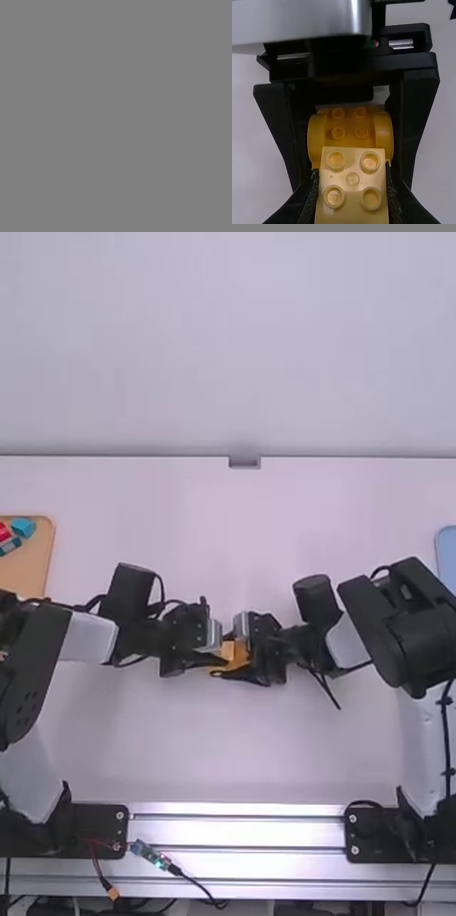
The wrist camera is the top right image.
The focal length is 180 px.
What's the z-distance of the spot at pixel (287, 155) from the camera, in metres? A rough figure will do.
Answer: Approximately 0.11 metres
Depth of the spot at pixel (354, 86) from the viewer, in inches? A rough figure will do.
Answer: Approximately 5 inches
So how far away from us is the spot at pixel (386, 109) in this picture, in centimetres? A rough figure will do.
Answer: Approximately 13 centimetres
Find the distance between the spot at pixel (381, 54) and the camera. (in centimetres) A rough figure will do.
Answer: Approximately 10 centimetres
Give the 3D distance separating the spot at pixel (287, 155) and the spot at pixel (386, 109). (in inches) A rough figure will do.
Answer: Approximately 3 inches
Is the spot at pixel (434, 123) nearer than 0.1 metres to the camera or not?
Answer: No
